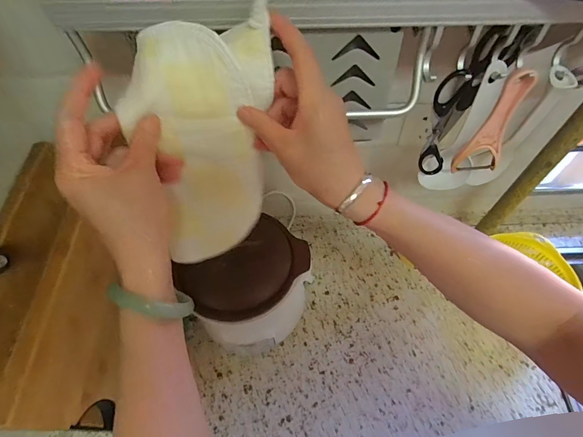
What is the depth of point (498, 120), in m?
0.39
